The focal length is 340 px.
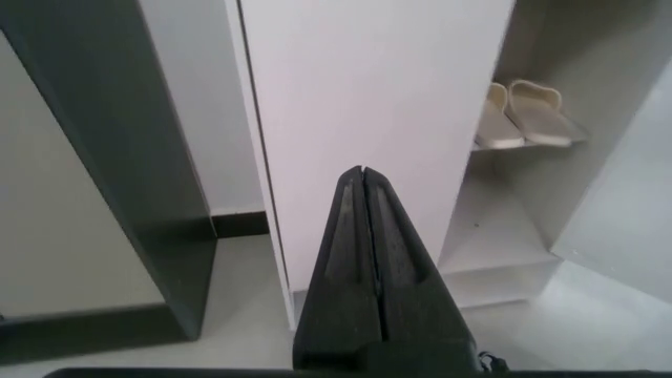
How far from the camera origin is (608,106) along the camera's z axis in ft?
1.439

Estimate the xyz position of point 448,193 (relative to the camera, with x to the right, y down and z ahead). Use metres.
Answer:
(0.140, 0.000, 0.418)

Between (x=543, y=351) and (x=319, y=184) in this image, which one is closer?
(x=319, y=184)

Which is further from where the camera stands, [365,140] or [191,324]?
[191,324]

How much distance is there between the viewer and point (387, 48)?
0.298 metres

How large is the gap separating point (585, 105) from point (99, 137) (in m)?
0.612

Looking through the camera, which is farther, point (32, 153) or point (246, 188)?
point (246, 188)

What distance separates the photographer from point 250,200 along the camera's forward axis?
71.1 centimetres

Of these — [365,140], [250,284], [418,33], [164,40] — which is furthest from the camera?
[250,284]

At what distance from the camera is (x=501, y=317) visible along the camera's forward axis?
0.621 m

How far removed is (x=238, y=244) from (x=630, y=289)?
794 millimetres

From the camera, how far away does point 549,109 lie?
510 mm

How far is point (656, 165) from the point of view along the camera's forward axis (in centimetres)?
41.3

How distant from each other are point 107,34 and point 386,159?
0.340m

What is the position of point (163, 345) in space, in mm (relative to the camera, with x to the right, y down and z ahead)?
(-291, 259, 578)

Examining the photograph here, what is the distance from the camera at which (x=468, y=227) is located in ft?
1.983

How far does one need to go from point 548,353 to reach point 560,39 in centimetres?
51.4

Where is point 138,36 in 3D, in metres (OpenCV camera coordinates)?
(-0.262, -0.210, 0.453)

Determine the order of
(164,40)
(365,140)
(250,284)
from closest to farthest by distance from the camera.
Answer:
(365,140) → (164,40) → (250,284)

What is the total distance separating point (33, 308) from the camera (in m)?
0.465

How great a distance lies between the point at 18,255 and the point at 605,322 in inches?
35.71

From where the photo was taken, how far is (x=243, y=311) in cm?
63.0

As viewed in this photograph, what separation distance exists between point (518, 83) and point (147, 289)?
61.8cm
